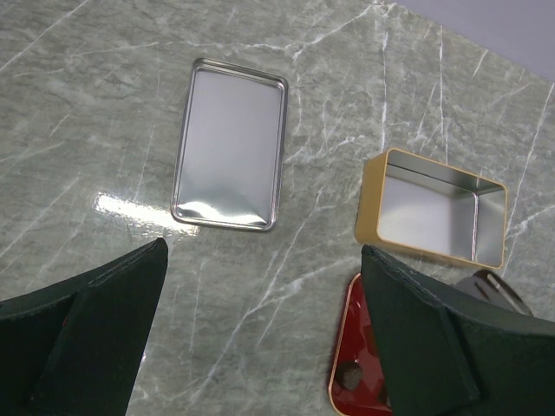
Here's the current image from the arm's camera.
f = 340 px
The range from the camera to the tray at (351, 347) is 405 millimeters.
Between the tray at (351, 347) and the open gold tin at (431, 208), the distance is 219 millimeters.
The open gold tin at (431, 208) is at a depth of 471 millimeters.
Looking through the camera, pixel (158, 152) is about 376 millimeters away.
